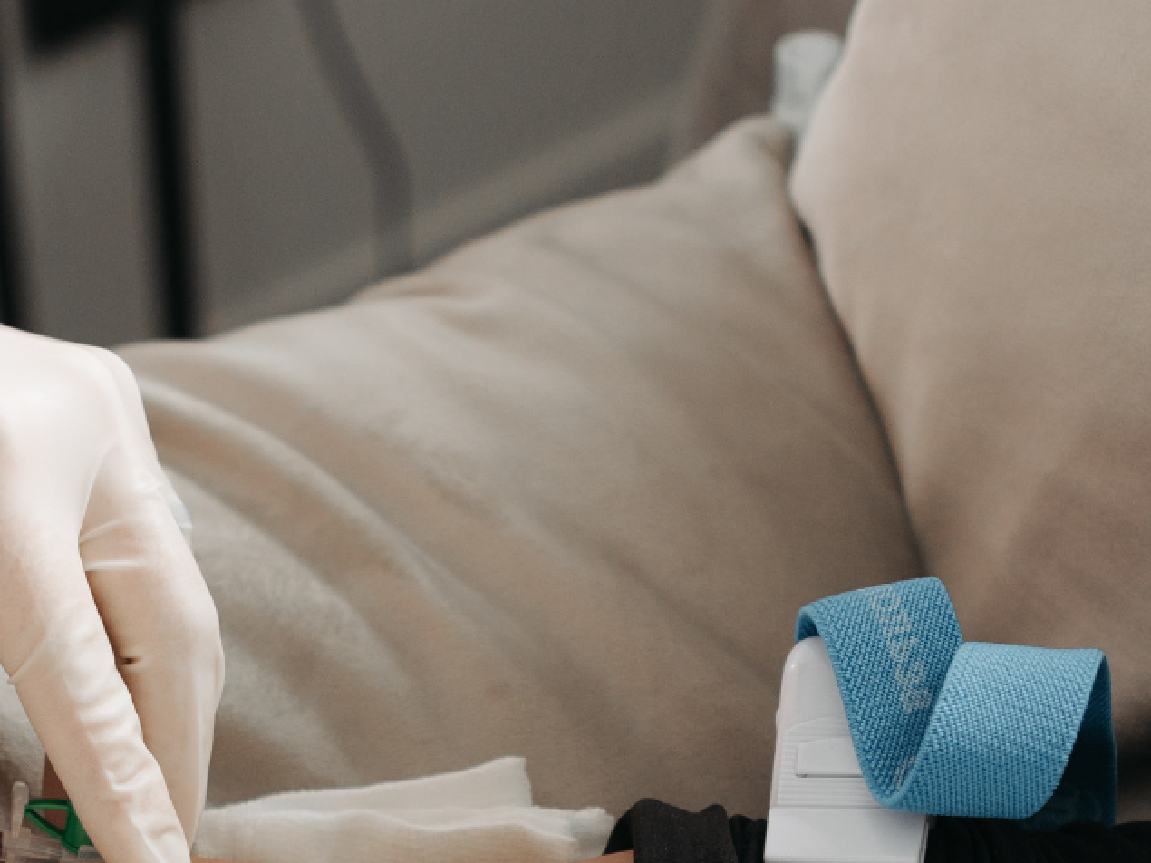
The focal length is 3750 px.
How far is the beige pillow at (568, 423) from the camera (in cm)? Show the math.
Endpoints: (162, 463), (896, 467)
Physical size ≈ 16.4 cm
Apparent size = √((896 − 162)² + (467 − 463)²) = 734 px
Distance = focal length × physical size ÷ apparent size = 3750 × 16.4 ÷ 734 = 83.8 cm
